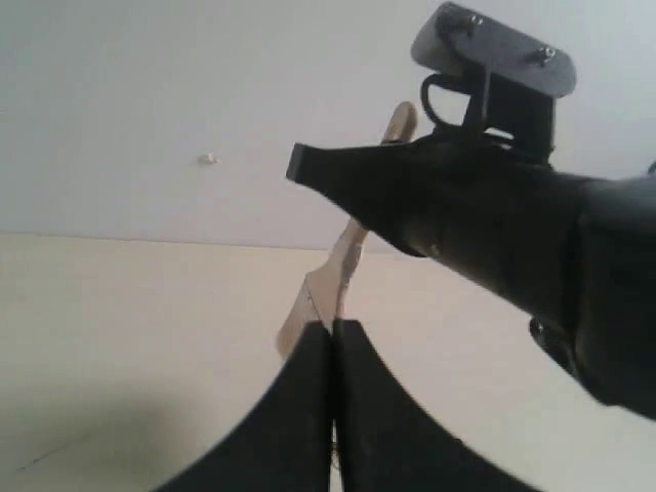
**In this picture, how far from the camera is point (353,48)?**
70.6 centimeters

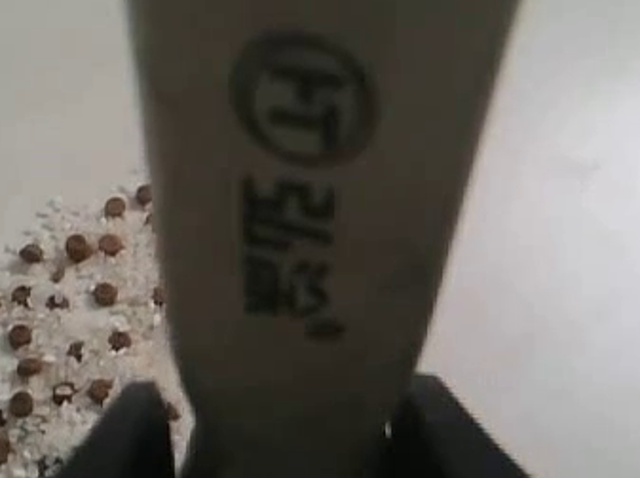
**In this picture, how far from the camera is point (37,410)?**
29.1 centimeters

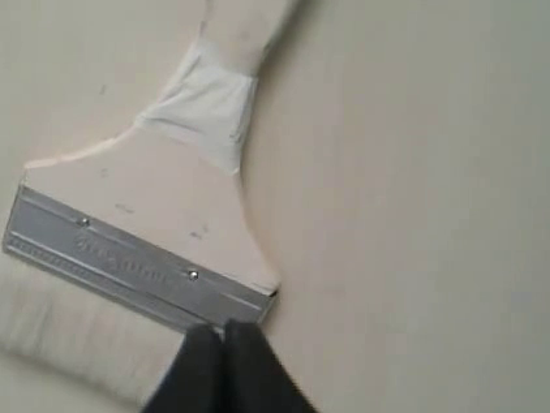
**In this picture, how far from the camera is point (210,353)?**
10.2 centimeters

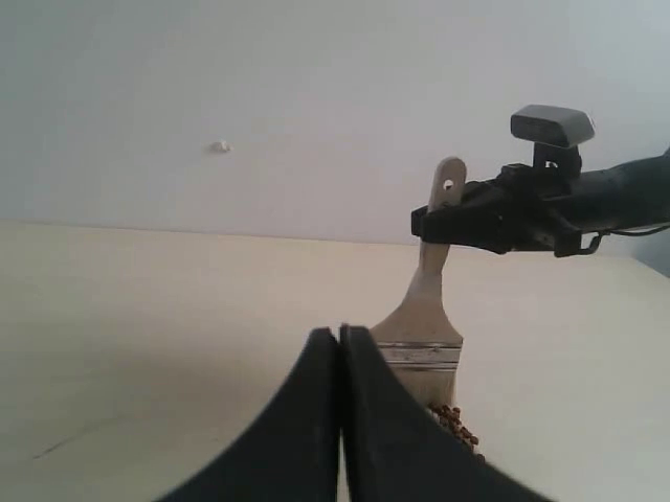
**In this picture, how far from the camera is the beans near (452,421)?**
43.8 centimeters

